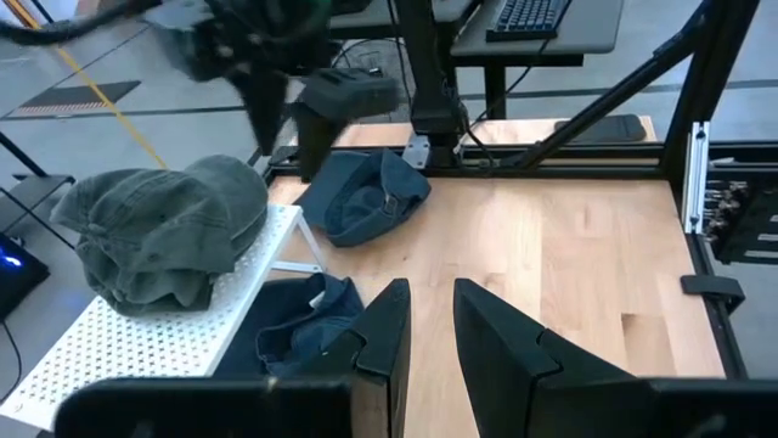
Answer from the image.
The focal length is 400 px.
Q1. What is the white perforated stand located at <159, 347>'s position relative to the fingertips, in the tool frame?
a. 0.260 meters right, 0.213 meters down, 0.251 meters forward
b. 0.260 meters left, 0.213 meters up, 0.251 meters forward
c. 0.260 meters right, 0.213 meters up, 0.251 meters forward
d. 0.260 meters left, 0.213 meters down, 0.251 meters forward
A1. d

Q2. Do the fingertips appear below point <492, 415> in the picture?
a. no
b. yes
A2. a

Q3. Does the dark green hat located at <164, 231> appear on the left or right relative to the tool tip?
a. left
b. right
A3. a

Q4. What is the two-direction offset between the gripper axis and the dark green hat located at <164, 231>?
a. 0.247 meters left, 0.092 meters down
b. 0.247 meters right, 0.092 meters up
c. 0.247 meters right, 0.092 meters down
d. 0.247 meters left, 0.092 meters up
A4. a

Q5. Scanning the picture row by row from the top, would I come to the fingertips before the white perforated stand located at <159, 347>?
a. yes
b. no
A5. a

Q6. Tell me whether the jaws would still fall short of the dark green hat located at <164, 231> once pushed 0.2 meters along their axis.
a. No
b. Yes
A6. b

